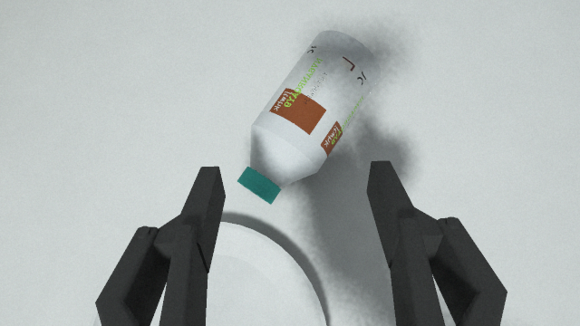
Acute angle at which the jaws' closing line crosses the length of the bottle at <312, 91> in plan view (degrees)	54°
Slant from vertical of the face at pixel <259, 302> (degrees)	90°
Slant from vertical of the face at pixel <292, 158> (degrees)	43°
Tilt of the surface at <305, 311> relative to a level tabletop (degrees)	28°
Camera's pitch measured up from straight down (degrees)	17°
